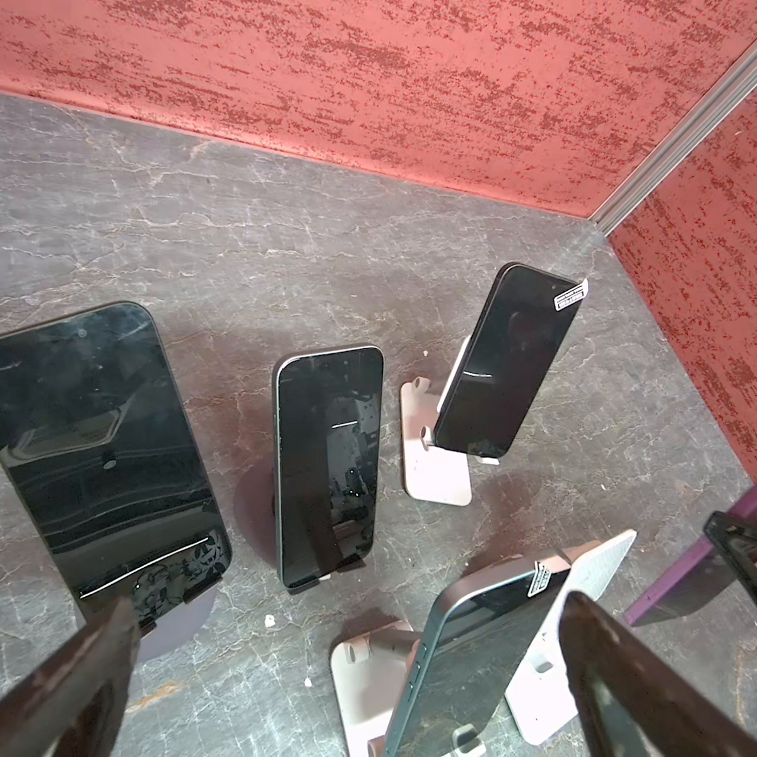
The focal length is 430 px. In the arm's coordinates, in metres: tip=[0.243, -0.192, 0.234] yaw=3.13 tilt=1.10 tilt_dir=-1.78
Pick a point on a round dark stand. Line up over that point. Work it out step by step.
Round dark stand: pixel (187, 629)
Spot straight below the gripper: (225, 659)
Error right in the picture ≈ -0.026 m
Error up in the picture ≈ 0.015 m
Picture right, in the arm's axes = (cos(yaw), sin(yaw)) = (cos(3.13), sin(3.13)) = (-1.000, 0.012)
Picture up, in the arm's axes = (-sin(yaw), cos(yaw)) = (-0.012, -1.000)
Move = error right × picture right + error up × picture up = -0.026 × (-1.000, 0.012) + 0.015 × (-0.012, -1.000) = (0.026, -0.015) m
Target = tip + move = (0.243, -0.192) + (0.026, -0.015) = (0.269, -0.207) m
Length of the move = √(0.026² + (-0.015)²) = 0.030 m
Already lined up (within 0.02 m)? 0.030 ≥ 0.02, so no
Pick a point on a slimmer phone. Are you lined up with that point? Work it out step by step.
Slimmer phone: pixel (327, 458)
Spot straight below the gripper: (225, 659)
Error right in the picture ≈ 0.034 m
Error up in the picture ≈ 0.093 m
Picture right, in the arm's axes = (cos(yaw), sin(yaw)) = (cos(3.13), sin(3.13)) = (-1.000, 0.012)
Picture up, in the arm's axes = (-sin(yaw), cos(yaw)) = (-0.012, -1.000)
Move = error right × picture right + error up × picture up = 0.034 × (-1.000, 0.012) + 0.093 × (-0.012, -1.000) = (-0.035, -0.093) m
Target = tip + move = (0.243, -0.192) + (-0.035, -0.093) = (0.208, -0.285) m
Length of the move = √((-0.035)² + (-0.093)²) = 0.099 m
Lined up (within 0.02 m)? 0.099 ≥ 0.02, so no
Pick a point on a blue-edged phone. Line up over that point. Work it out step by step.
Blue-edged phone: pixel (456, 655)
Spot straight below the gripper: (225, 659)
Error right in the picture ≈ 0.080 m
Error up in the picture ≈ -0.003 m
Picture right, in the arm's axes = (cos(yaw), sin(yaw)) = (cos(3.13), sin(3.13)) = (-1.000, 0.012)
Picture up, in the arm's axes = (-sin(yaw), cos(yaw)) = (-0.012, -1.000)
Move = error right × picture right + error up × picture up = 0.080 × (-1.000, 0.012) + (-0.003) × (-0.012, -1.000) = (-0.080, 0.004) m
Target = tip + move = (0.243, -0.192) + (-0.080, 0.004) = (0.163, -0.188) m
Length of the move = √((-0.080)² + 0.004²) = 0.080 m
Already lined up (within 0.02 m)? 0.080 ≥ 0.02, so no
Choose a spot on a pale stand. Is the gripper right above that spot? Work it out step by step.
Pale stand: pixel (363, 682)
Spot straight below the gripper: (225, 659)
Error right in the picture ≈ 0.092 m
Error up in the picture ≈ -0.012 m
Picture right, in the arm's axes = (cos(yaw), sin(yaw)) = (cos(3.13), sin(3.13)) = (-1.000, 0.012)
Picture up, in the arm's axes = (-sin(yaw), cos(yaw)) = (-0.012, -1.000)
Move = error right × picture right + error up × picture up = 0.092 × (-1.000, 0.012) + (-0.012) × (-0.012, -1.000) = (-0.092, 0.013) m
Target = tip + move = (0.243, -0.192) + (-0.092, 0.013) = (0.151, -0.179) m
Length of the move = √((-0.092)² + 0.013²) = 0.093 m
Lined up (within 0.02 m)? 0.093 ≥ 0.02, so no
